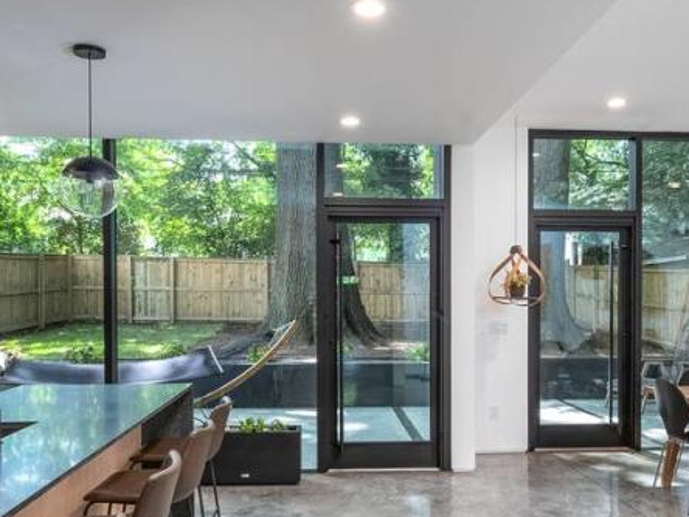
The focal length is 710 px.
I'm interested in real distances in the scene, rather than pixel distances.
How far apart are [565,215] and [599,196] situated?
0.34 meters

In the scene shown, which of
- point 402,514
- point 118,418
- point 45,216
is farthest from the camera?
point 45,216

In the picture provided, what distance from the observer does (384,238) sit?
5.18 meters

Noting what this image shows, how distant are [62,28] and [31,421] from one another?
1.57 m

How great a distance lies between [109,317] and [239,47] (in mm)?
2635

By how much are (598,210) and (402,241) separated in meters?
1.69

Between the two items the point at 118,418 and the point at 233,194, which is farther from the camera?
the point at 233,194

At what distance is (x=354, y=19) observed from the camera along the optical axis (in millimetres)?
2832

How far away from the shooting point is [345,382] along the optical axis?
201 inches

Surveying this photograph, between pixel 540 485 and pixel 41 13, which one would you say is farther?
pixel 540 485

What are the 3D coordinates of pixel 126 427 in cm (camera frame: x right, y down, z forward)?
(-78, 61, 254)

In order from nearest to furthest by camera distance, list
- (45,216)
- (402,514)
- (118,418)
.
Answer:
(118,418) → (402,514) → (45,216)

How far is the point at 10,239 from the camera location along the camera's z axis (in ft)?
16.6

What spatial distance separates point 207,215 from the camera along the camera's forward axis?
514cm

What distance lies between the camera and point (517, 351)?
5476 mm

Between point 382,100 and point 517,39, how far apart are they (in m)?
1.12

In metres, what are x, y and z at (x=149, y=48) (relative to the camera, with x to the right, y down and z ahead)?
(-0.85, -0.91, 3.22)

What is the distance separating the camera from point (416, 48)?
124 inches

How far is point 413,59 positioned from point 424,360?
8.27 feet

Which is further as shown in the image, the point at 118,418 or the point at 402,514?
the point at 402,514

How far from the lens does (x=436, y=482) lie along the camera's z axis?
186 inches

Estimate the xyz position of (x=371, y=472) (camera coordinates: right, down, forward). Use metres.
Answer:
(0.20, 1.55, 5.01)

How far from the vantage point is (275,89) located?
3.81 metres
